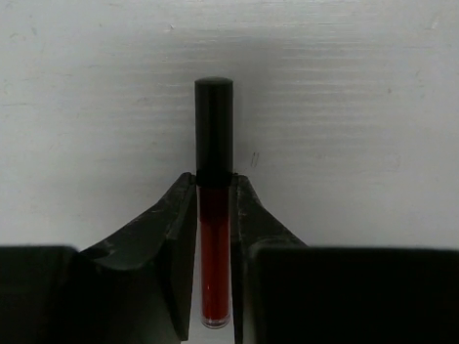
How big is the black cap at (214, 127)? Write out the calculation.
Actual size ≈ 3.8 cm
Edges: (214, 77), (214, 187)
Size in pixels = 187 - 77 = 110 px
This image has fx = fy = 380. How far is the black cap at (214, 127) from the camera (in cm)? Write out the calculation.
Depth = focal length · actual size / size in pixels = 380 · 3.8 / 110 = 13.1 cm
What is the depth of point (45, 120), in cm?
15.3
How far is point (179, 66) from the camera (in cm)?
14.5
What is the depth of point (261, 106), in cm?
14.8
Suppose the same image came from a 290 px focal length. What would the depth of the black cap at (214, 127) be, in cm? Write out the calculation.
Depth = focal length · actual size / size in pixels = 290 · 3.8 / 110 = 10.0 cm
